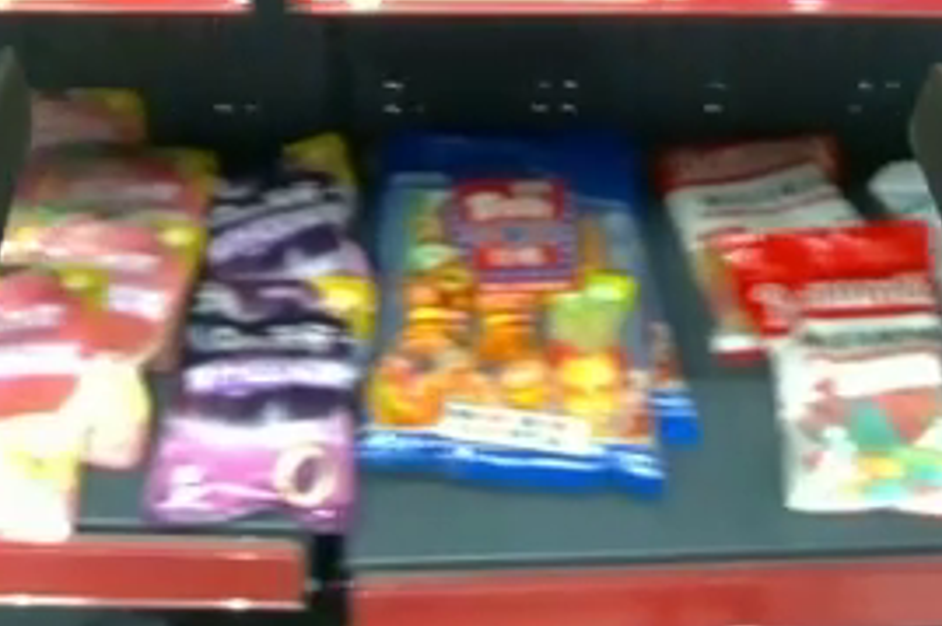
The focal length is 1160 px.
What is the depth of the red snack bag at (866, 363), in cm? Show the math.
Actual size ~ 14.3 cm
Edge pixels: (832, 228), (903, 509)
Size in pixels = sqrt((903 - 832)**2 + (509 - 228)**2) = 290 px
Distance from the camera = focal length * actual size / size in pixels = 1160 * 14.3 / 290 = 57.2 cm
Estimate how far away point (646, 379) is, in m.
0.553
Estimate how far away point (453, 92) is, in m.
0.661
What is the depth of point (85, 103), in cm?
66.0
